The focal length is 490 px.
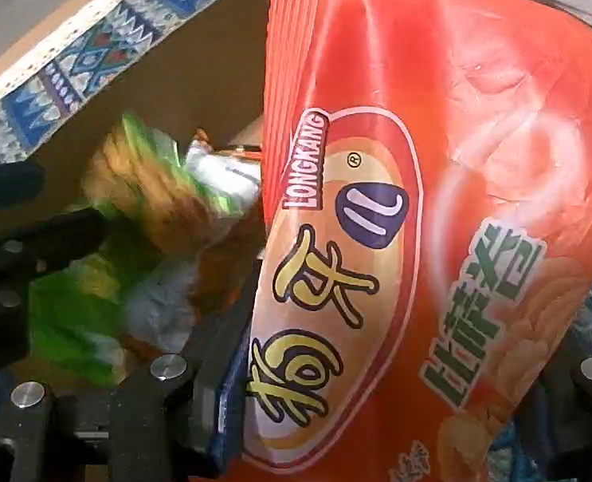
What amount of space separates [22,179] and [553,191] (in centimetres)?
20.3

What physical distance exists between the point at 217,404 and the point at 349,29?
0.067m

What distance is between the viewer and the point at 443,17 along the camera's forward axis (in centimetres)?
7.2

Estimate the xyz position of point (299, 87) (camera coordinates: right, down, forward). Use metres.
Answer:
(0.000, -0.026, 0.082)

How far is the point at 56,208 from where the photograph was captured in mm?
280

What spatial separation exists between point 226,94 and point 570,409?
300mm

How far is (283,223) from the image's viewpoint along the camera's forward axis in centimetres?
8.2

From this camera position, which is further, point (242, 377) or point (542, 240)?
point (242, 377)

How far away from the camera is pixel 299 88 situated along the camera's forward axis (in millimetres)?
82

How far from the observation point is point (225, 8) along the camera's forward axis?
0.914 ft

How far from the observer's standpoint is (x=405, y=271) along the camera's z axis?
7.6 cm

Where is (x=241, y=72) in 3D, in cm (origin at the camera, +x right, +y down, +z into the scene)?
(-3.9, -11.3, 32.2)

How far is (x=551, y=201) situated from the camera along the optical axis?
0.066 meters

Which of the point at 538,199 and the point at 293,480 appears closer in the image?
the point at 538,199

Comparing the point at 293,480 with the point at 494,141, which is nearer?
the point at 494,141

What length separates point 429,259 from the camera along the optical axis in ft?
0.245

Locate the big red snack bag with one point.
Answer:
(445, 242)
